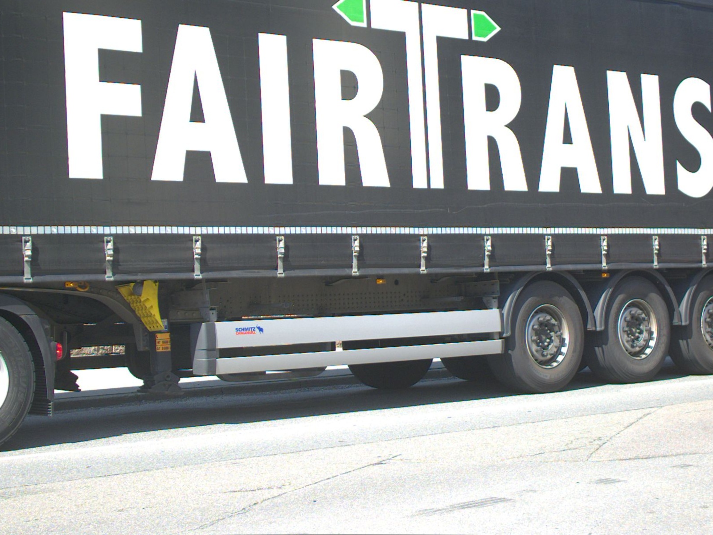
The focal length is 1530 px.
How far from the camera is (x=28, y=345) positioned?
10601 mm

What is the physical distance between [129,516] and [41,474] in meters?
1.73

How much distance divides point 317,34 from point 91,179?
2405 millimetres

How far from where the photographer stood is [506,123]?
13779mm

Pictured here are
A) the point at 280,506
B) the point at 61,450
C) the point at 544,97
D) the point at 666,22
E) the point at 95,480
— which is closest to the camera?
the point at 280,506

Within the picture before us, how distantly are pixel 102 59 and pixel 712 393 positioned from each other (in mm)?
6420

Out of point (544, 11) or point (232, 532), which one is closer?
point (232, 532)

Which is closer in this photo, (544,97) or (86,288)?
(86,288)

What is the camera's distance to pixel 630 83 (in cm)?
1490

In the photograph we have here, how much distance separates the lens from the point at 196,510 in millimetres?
8337

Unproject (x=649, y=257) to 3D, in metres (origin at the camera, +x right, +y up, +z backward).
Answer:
(2.85, 0.09, -14.88)

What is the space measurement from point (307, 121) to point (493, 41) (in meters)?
2.32

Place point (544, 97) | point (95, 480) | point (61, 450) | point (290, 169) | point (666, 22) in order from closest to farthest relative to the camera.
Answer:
point (95, 480) < point (61, 450) < point (290, 169) < point (544, 97) < point (666, 22)

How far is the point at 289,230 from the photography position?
1211 centimetres

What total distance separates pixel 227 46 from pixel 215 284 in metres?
1.88

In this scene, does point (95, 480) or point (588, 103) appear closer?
point (95, 480)

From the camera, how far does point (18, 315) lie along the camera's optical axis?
1103cm

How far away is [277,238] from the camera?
1194 cm

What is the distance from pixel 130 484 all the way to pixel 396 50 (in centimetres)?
520

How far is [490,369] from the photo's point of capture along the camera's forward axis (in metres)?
16.5

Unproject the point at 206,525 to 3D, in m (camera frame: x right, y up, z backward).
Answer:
(-0.77, -1.32, -7.84)

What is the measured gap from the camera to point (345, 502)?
28.3 feet

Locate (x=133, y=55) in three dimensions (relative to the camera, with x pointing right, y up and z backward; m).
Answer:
(-1.64, 1.55, -11.20)
